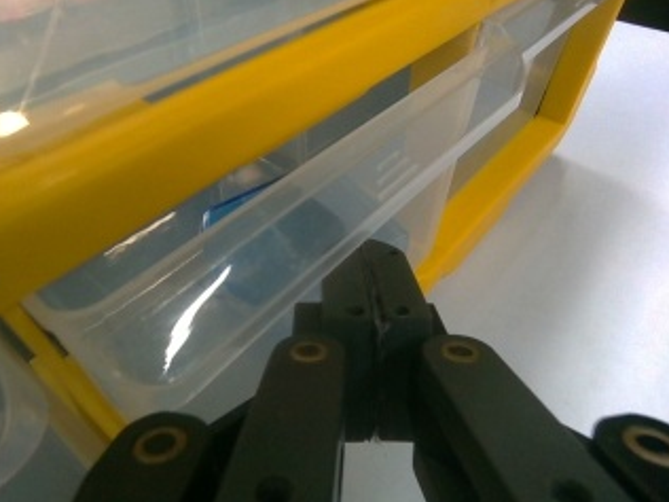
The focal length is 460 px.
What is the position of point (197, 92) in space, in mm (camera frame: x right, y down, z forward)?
(-20, -23, 66)

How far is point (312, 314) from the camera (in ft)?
0.285

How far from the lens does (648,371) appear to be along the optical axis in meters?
0.173

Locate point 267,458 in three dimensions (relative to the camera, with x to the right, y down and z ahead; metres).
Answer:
(-0.008, 0.024, 0.052)

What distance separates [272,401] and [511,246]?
17.8 centimetres

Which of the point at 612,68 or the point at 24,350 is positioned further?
the point at 612,68

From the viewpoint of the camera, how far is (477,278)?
0.654ft

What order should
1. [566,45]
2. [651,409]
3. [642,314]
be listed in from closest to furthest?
[651,409], [642,314], [566,45]

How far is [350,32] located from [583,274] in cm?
16.7

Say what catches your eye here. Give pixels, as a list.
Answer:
- clear plastic bottom-middle drawer [288,259]

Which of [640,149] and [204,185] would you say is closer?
[204,185]

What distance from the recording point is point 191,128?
0.063 metres

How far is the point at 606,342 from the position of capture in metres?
0.181

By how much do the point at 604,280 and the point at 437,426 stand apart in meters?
0.168

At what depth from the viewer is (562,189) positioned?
24.2 cm

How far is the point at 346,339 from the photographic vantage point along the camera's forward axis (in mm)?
80

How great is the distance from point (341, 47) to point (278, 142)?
0.021m

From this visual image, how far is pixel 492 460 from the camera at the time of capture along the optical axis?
5.2 centimetres
